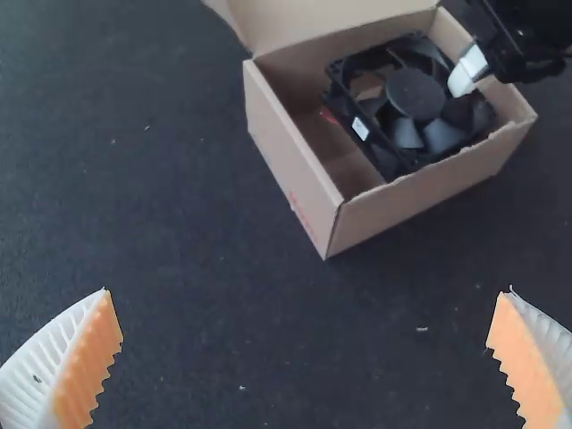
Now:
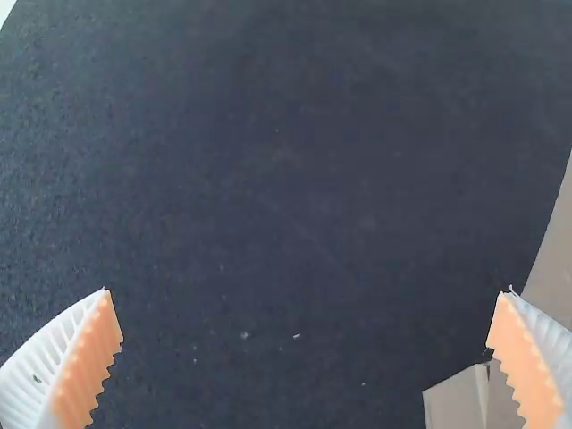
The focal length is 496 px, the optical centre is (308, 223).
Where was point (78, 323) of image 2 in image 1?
on the gripper
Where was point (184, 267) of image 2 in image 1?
[66, 123]
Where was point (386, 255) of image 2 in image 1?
[196, 62]
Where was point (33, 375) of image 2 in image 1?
on the gripper
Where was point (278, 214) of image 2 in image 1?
[118, 69]
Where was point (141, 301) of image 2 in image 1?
[43, 155]
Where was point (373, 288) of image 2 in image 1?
[192, 83]
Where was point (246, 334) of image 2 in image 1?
[114, 142]
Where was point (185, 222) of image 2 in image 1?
[60, 100]
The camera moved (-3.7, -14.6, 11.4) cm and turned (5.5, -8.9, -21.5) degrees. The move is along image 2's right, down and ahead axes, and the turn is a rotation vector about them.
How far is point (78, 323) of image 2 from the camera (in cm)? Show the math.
Same point in image 1: it moves with the camera, so can't triangulate
Estimated depth ≈ 10.7 cm
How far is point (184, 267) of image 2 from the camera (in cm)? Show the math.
Same point in image 1: (66, 123)
Lens distortion: too large to triangulate
Estimated depth ≈ 31.9 cm
